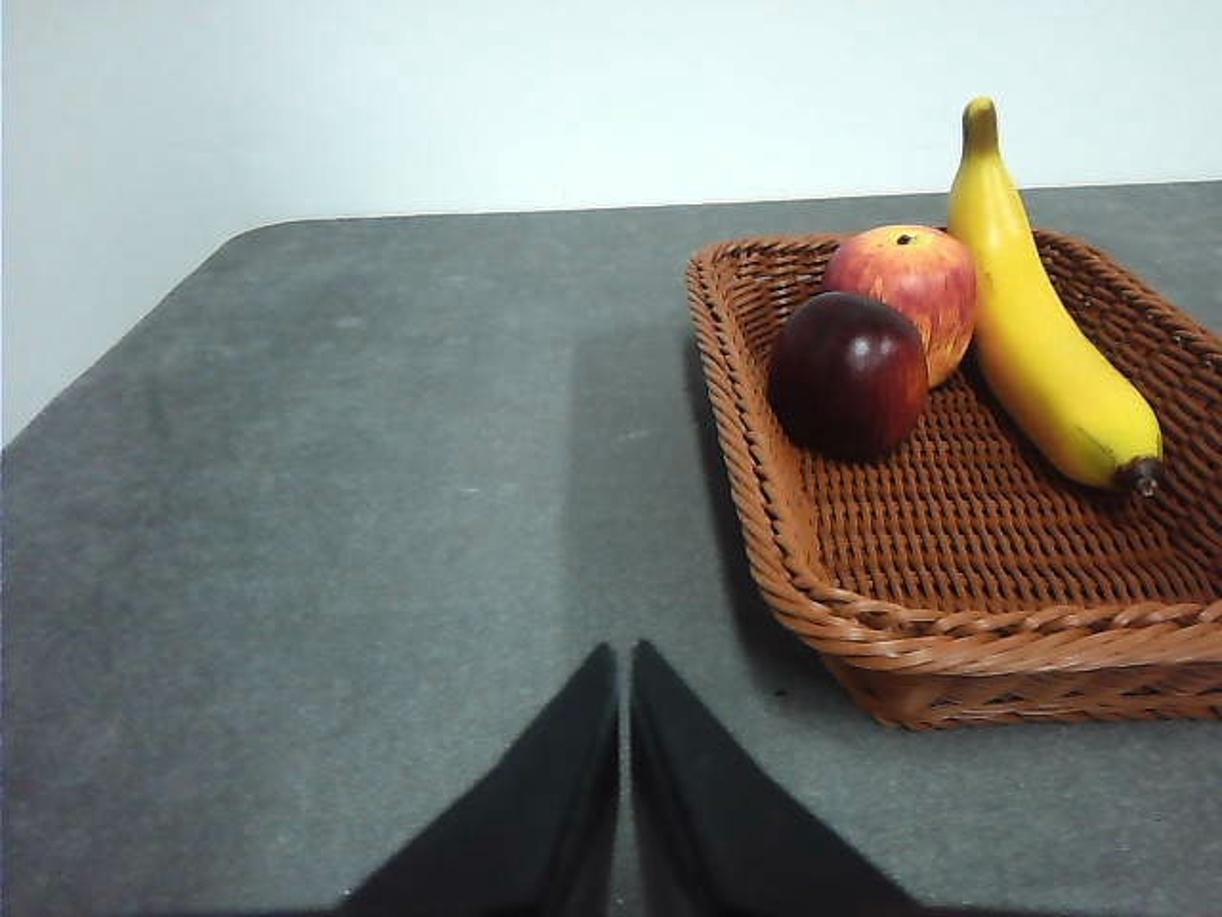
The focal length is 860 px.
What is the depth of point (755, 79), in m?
0.654
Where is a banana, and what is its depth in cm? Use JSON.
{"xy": [1058, 386], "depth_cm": 33.3}
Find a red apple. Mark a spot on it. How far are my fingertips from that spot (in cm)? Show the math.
Where the fingertips would meet: pixel (632, 668), depth ≈ 12.3 cm
Red apple: pixel (913, 268), depth ≈ 36.5 cm
Forward = object depth − fingertip depth = 36.5 − 12.3 = 24.2 cm
Right of the fingertips ≈ 12.0 cm
Down from the fingertips ≈ -11.0 cm
Total distance = √(forward² + right² + down²) = √(24.2² + 12.0² + (-11.0)²) = 29.2 cm
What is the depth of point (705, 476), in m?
0.371
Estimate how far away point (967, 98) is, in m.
0.670
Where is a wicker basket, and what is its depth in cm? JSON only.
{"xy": [969, 587], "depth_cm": 29.3}
